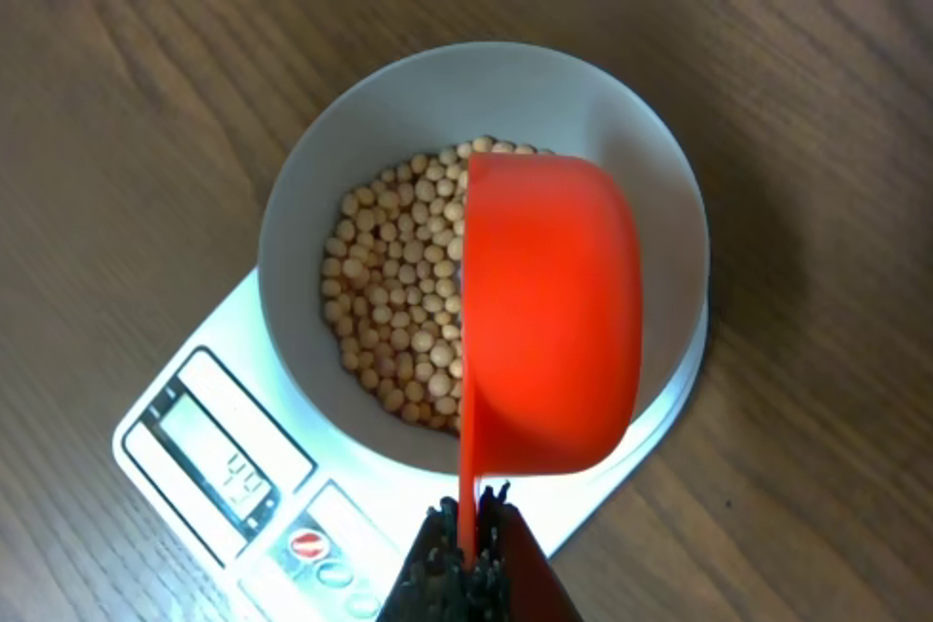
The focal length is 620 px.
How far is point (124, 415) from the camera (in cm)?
26.2
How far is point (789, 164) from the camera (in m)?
0.237
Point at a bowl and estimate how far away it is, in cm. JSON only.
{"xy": [513, 92], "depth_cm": 18.1}
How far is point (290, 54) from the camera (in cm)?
27.4
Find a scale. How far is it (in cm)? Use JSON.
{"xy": [294, 510], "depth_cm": 22.6}
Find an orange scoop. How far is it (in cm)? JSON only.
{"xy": [551, 284], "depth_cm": 9.5}
